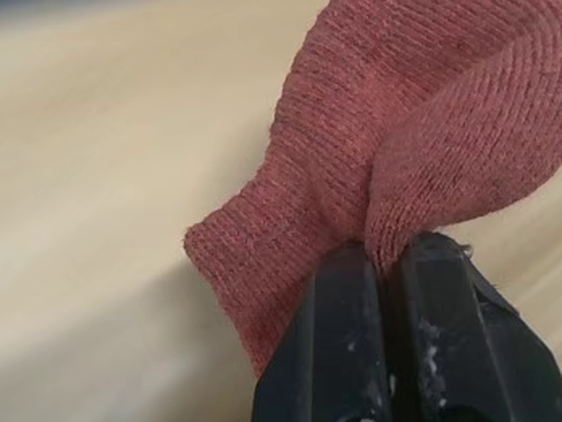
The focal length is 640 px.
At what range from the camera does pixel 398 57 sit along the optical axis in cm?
10.2

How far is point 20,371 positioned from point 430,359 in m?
0.097

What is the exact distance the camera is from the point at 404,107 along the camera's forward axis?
101 millimetres

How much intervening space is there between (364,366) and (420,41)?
5.5 cm

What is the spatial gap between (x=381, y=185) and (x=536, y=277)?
0.116 m

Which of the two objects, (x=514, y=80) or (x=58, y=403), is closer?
(x=514, y=80)

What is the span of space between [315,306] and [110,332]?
7.6cm

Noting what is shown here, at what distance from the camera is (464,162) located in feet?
0.289

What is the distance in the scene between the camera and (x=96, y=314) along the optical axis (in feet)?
0.467

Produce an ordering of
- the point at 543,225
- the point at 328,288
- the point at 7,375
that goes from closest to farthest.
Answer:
1. the point at 328,288
2. the point at 7,375
3. the point at 543,225

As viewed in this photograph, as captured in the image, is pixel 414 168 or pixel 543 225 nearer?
pixel 414 168

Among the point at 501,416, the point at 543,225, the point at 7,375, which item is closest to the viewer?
the point at 501,416

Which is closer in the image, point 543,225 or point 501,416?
point 501,416

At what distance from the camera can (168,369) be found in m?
0.142

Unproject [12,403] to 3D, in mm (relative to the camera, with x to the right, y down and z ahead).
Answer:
(-53, 38, 130)

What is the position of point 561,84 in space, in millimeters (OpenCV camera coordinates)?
(39, -17, 85)

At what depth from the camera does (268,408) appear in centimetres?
6.8

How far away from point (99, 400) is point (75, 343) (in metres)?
0.013

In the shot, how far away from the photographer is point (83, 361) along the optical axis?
0.137m

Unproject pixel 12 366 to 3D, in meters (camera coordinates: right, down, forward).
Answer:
(-0.054, 0.031, 0.133)

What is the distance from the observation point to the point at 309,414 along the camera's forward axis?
6.3 centimetres

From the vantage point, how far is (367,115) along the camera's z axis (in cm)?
10.1
